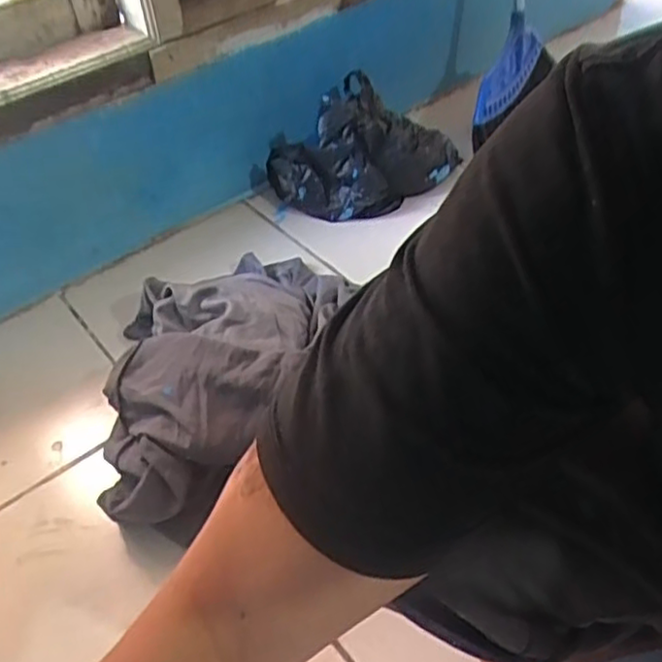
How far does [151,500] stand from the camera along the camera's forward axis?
0.63 metres

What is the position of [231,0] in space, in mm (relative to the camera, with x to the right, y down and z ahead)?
(-140, -466, 958)

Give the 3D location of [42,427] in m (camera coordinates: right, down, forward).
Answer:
(-0.337, 0.113, 0.792)

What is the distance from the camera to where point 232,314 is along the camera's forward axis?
73.9 centimetres

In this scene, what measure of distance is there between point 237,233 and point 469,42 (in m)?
0.56

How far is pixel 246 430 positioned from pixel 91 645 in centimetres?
23.2

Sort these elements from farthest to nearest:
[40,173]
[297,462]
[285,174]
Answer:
[285,174] > [40,173] > [297,462]

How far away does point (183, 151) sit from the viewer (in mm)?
1068

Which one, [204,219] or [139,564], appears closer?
[139,564]

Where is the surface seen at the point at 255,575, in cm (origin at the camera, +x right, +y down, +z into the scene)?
(-3.0, 9.7, 27.0)

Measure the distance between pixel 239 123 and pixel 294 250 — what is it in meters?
0.25

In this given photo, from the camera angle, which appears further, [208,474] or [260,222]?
[260,222]

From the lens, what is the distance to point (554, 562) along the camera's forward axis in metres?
0.31

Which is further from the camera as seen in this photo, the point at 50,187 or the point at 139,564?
the point at 50,187

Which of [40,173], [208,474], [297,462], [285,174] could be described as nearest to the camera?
[297,462]

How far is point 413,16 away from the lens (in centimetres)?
109.1

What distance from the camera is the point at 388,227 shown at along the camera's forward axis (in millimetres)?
1008

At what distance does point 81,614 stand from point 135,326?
35.4 cm

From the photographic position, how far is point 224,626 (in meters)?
0.27

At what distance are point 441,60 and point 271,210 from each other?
417mm

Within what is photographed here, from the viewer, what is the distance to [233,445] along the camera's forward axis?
2.136 ft

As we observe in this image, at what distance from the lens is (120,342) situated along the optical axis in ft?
2.92

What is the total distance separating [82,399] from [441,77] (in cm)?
82.7
